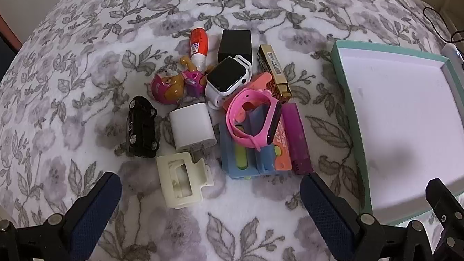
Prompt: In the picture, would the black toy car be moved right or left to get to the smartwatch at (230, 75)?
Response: right

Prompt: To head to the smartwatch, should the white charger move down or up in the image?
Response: up

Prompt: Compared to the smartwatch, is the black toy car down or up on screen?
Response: down

